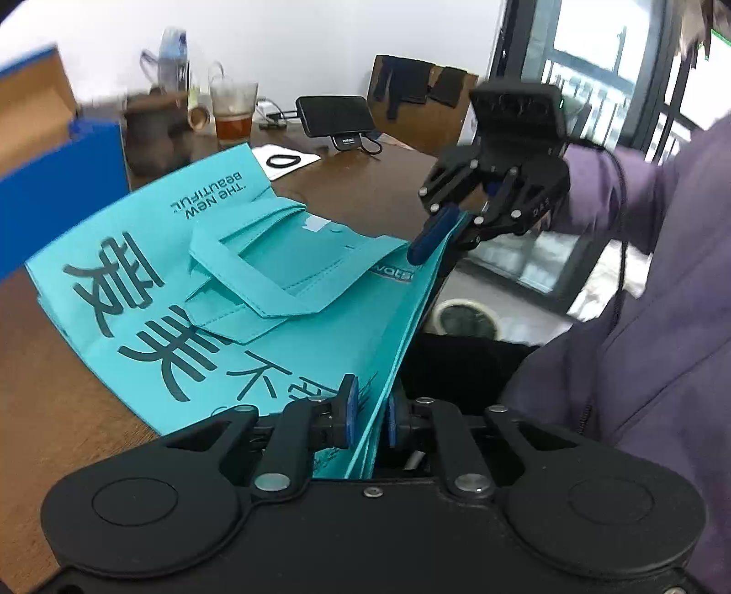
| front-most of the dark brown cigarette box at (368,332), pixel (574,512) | no dark brown cigarette box visible |
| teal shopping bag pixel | (256,315) |
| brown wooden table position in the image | (375,183) |
